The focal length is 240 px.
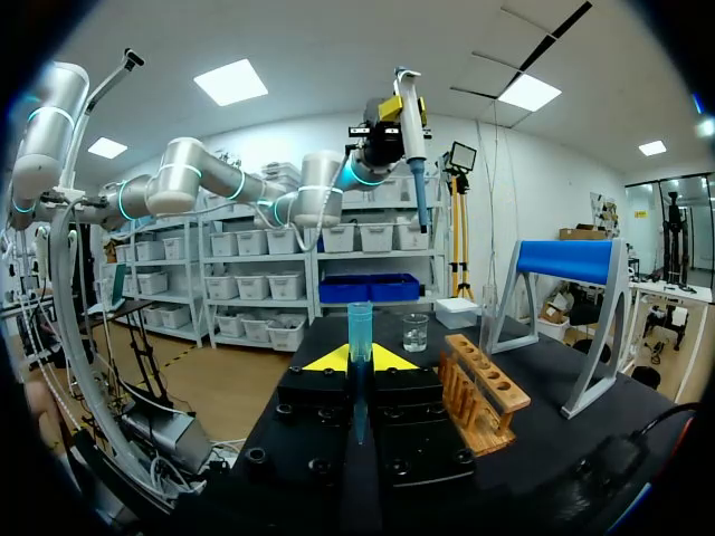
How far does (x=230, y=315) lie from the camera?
7.496 feet

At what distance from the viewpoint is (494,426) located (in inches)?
9.05

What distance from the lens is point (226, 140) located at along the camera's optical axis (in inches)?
95.55

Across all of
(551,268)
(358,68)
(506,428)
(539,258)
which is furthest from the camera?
(358,68)

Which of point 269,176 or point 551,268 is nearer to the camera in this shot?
point 551,268

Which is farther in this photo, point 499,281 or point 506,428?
point 499,281

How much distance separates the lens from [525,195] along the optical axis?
2.506 m

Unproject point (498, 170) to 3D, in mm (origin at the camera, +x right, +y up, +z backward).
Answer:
(1742, 1157, -2487)

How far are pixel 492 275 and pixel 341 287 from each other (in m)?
1.828

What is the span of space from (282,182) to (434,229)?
1.540m

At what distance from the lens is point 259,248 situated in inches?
79.83

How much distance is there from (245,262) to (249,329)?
811 mm

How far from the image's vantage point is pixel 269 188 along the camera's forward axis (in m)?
0.731

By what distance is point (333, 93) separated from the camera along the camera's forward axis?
202.3 centimetres

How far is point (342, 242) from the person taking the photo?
1943 mm

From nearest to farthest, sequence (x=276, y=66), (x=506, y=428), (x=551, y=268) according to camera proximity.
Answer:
(x=506, y=428) → (x=551, y=268) → (x=276, y=66)

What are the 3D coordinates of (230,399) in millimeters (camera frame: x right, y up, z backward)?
(-926, -974, -1256)

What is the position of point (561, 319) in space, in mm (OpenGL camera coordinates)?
(2004, -595, -1683)

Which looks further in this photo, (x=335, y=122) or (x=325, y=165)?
(x=335, y=122)

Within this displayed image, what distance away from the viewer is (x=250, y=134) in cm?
242.9

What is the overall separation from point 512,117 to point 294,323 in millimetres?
3598

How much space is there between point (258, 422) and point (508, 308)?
3.094 metres

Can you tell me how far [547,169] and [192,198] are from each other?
3.944 metres
